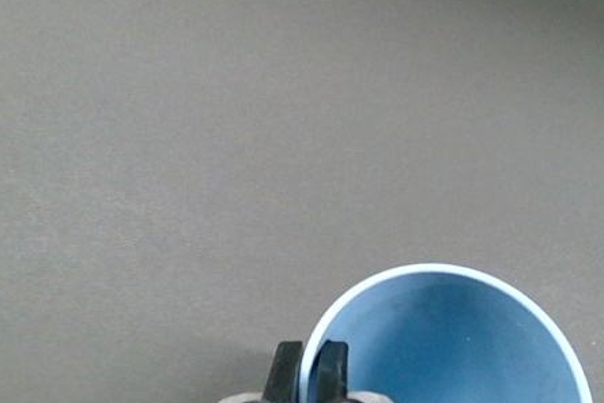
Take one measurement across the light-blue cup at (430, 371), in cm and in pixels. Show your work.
Physical size ≈ 8.0 cm
Opposite edges: (301, 367), (584, 376)
Apparent size = √((584 - 301)² + (376 - 367)²) = 283 px
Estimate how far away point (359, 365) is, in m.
0.195
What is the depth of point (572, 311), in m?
0.266
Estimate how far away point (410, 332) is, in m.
0.189
